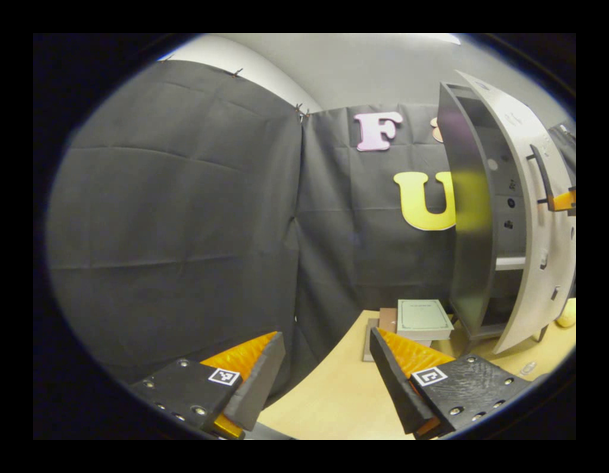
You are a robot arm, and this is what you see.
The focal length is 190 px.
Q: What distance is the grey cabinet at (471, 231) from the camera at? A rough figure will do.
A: Estimated at 15 inches.
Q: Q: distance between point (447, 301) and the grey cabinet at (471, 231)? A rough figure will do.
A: I'd say 21 inches.
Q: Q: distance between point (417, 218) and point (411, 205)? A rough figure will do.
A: They're about 3 inches apart.
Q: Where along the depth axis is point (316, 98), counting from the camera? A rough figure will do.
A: About 76 inches from the camera.
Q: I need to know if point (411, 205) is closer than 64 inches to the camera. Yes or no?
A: Yes.
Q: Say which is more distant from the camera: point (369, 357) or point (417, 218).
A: The farther one is point (417, 218).
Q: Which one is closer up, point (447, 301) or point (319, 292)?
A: Point (447, 301) is nearer the lens.
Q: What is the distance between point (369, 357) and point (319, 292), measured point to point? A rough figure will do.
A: Around 23 inches.
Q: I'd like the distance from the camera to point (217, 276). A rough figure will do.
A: The depth is 25 inches.
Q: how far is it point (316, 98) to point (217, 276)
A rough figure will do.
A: They're about 104 inches apart.
